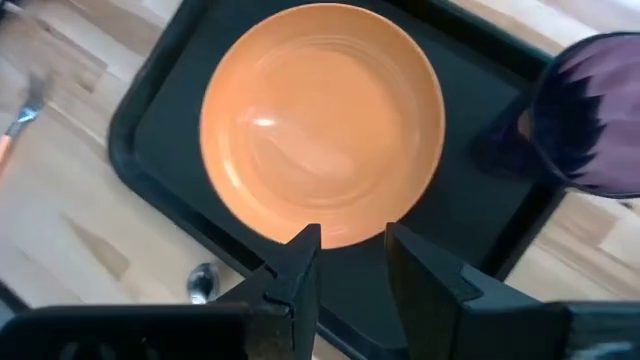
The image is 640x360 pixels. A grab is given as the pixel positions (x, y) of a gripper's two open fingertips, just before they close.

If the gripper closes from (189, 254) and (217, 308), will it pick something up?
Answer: Yes

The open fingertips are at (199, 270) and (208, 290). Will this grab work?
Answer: No

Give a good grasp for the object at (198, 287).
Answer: [[194, 257], [214, 303]]

